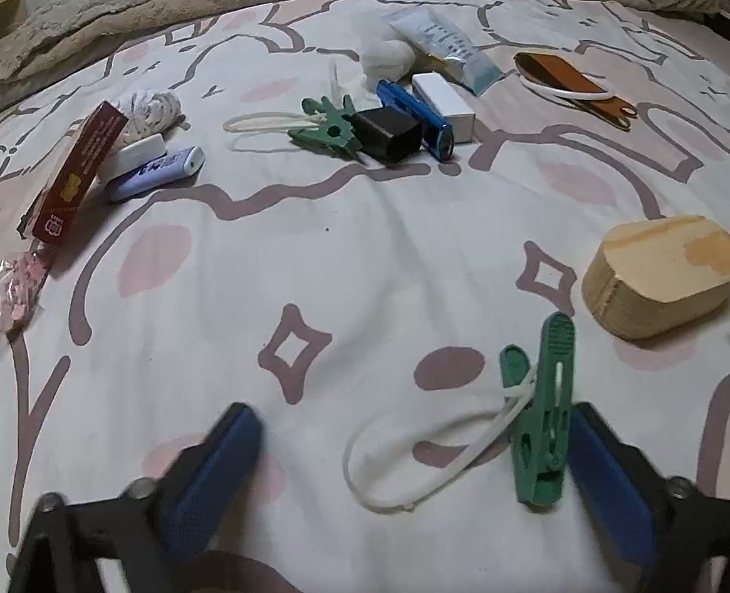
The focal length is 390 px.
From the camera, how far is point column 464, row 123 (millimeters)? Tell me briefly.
About 193 mm.
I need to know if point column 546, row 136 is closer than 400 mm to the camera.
Yes.
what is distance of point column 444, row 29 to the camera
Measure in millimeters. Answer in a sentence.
That's 245 mm.
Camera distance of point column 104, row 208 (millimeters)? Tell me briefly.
201 mm.
